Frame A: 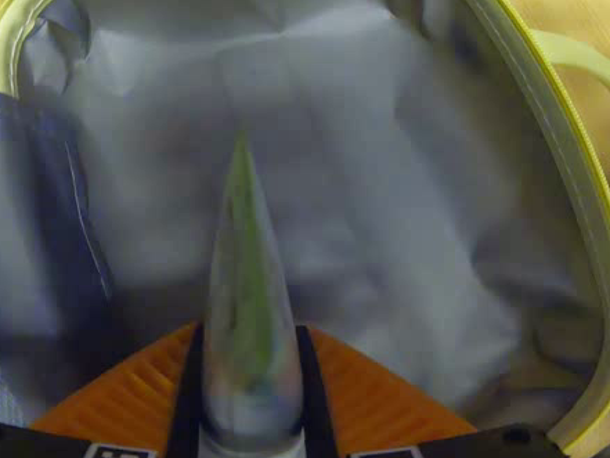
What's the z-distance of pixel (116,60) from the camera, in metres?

about 0.181 m

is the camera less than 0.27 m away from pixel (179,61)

yes

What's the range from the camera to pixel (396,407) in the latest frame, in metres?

about 0.101 m

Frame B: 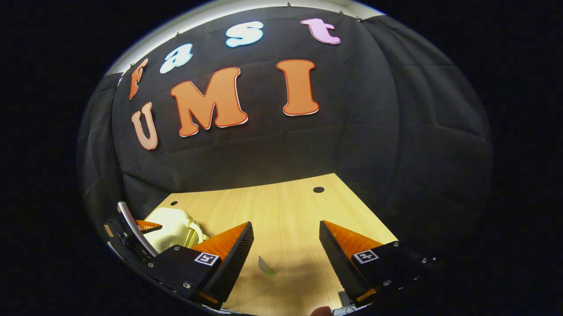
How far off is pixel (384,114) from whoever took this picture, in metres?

about 0.528 m

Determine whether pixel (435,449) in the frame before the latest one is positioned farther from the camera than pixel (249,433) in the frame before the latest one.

no

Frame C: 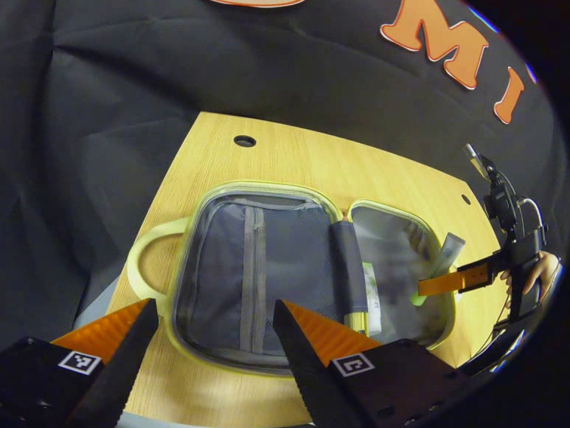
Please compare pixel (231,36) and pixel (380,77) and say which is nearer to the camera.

pixel (231,36)

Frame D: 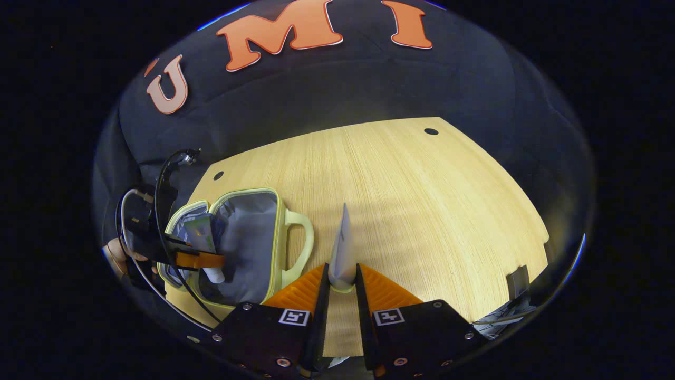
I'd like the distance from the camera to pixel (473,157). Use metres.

about 0.420 m

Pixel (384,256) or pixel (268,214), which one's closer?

pixel (384,256)

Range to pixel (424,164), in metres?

about 0.432 m

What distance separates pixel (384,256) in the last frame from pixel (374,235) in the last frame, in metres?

about 0.056 m

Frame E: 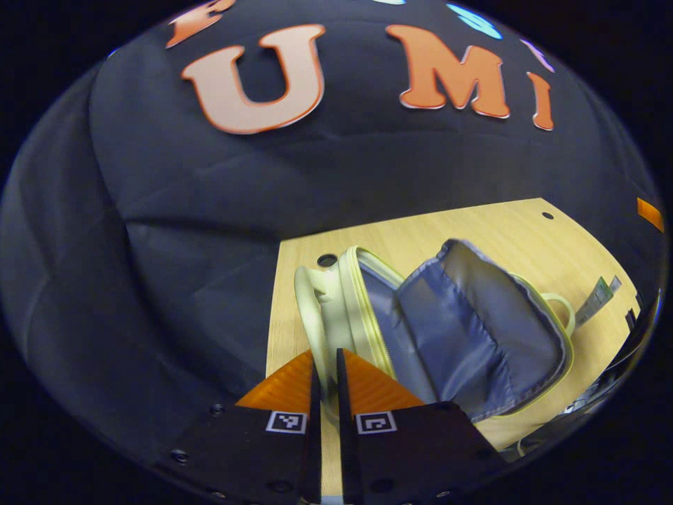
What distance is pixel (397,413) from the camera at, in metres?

about 0.059 m

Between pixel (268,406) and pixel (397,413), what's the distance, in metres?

about 0.054 m

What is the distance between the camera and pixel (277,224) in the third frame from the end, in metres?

about 0.350 m

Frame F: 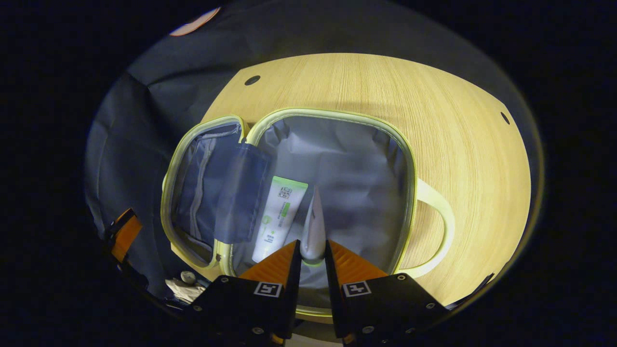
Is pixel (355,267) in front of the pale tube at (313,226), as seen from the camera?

yes

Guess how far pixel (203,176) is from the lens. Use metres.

about 0.267 m

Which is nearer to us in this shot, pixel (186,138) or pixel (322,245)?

pixel (322,245)

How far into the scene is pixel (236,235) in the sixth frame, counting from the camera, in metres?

about 0.190 m

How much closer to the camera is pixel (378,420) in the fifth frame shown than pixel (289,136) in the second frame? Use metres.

0.591 m

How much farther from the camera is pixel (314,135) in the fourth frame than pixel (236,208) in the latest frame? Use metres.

0.438 m

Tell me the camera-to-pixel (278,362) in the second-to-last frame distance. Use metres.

about 0.314 m

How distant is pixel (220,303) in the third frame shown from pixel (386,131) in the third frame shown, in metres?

about 0.691 m

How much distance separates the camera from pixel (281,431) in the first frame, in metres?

about 0.107 m

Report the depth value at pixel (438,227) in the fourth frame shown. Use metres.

about 0.305 m

